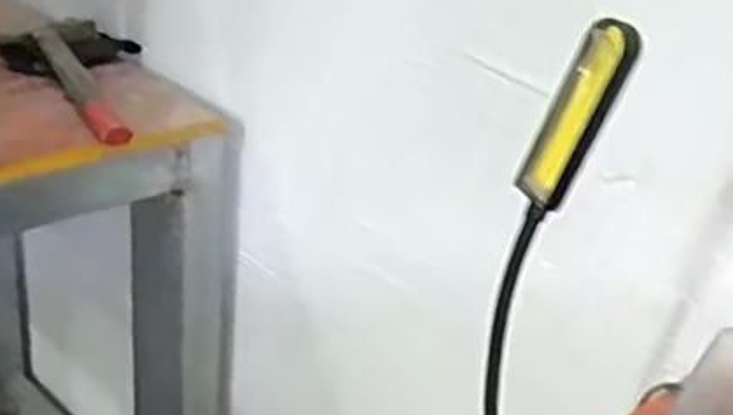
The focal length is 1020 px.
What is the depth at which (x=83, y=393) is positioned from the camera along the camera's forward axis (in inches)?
59.97

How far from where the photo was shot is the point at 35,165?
834mm

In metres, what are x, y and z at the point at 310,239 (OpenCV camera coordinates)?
(-0.058, 0.033, 1.053)

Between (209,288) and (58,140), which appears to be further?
(209,288)

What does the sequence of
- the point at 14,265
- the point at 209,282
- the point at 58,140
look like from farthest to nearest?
1. the point at 14,265
2. the point at 209,282
3. the point at 58,140

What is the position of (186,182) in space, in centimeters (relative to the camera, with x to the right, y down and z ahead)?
(-16.8, -2.3, 94.9)

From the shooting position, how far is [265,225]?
3.430 feet

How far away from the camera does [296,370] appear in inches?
42.23

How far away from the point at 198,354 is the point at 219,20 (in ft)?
1.123

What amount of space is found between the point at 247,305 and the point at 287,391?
10.7 cm

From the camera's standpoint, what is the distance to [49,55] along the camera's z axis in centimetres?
100.0

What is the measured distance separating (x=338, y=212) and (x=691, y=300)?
474mm

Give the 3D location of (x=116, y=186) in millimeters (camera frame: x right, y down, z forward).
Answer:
(-222, -19, 901)

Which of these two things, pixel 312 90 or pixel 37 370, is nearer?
pixel 312 90

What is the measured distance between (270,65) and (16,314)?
25.61 inches

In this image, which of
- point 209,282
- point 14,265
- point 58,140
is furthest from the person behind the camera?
point 14,265

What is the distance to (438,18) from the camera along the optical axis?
1.050 meters

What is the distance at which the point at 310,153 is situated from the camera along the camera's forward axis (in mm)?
1056

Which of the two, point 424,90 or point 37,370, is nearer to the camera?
point 424,90

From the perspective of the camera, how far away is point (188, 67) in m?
1.028

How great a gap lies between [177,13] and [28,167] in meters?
0.262

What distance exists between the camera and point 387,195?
3.493 ft

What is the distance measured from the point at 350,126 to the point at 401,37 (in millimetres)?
107
